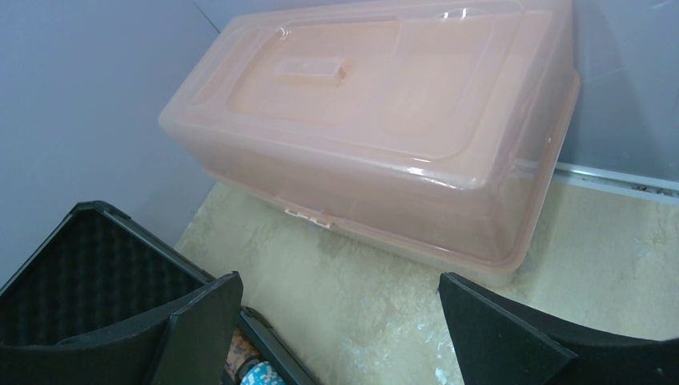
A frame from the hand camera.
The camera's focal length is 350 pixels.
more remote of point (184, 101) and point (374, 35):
Point (184, 101).
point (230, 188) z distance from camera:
63.1 cm.
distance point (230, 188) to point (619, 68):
56.8 cm.
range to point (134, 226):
43.4 cm.
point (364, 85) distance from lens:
28.8 cm.
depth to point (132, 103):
51.5 cm.
